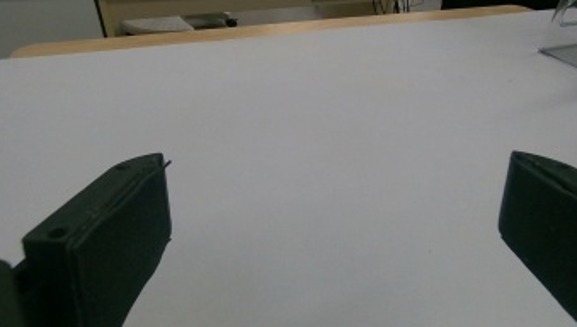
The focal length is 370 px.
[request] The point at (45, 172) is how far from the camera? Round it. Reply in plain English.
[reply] Approximately 23 cm.
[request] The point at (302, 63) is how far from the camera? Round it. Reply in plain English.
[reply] Approximately 37 cm.
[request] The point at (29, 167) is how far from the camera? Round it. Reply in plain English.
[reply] Approximately 23 cm.
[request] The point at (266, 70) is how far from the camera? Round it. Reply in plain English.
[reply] Approximately 35 cm.
